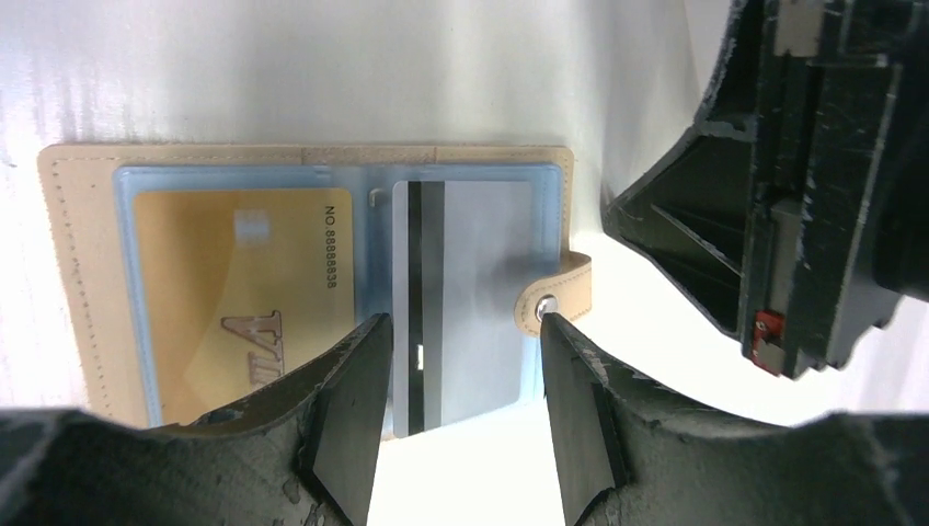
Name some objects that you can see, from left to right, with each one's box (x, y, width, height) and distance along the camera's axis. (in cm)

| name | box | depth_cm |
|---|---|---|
| beige leather card holder | [38, 145, 552, 282] | 11.4 |
| gold plastic card | [134, 188, 221, 236] | 13.3 |

